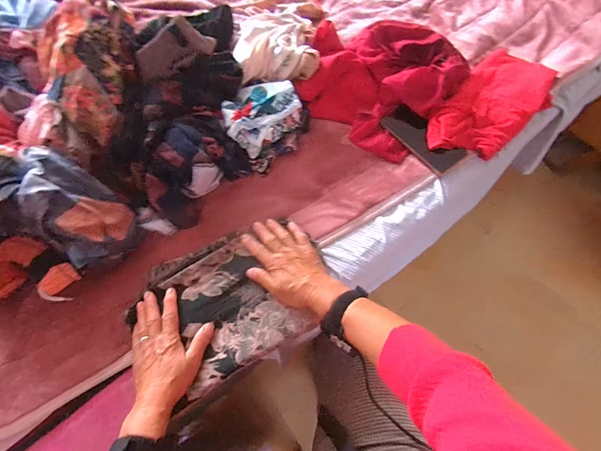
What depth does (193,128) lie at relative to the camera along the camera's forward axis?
515 millimetres

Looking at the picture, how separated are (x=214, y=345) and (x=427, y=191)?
0.456 metres

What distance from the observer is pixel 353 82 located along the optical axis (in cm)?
61.3

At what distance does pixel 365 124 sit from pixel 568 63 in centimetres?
47.9

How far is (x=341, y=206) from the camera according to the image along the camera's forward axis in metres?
0.538

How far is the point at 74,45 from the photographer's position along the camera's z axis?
18.75 inches

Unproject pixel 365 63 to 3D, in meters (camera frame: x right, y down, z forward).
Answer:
(0.136, -0.338, 0.612)

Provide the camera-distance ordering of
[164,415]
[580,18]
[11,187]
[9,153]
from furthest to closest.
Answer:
[580,18]
[9,153]
[11,187]
[164,415]

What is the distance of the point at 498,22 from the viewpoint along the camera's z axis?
710 mm

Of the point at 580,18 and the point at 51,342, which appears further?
the point at 580,18

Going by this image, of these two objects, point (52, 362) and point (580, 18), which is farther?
point (580, 18)

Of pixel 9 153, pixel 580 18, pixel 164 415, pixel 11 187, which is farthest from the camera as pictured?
pixel 580 18

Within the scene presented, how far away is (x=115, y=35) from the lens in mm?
527

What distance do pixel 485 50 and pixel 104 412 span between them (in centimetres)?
101.9

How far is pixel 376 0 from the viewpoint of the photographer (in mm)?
810

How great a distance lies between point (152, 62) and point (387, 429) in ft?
2.399

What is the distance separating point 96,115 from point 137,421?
46.2 centimetres

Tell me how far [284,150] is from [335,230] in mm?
193

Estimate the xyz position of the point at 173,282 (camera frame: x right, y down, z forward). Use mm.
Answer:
(-209, 94, 481)

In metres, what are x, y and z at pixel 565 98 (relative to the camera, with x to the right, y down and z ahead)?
(0.571, -0.274, 0.632)

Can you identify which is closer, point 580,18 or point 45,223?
point 45,223

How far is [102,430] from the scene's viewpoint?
42.8cm

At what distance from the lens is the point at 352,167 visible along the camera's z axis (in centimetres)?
57.2
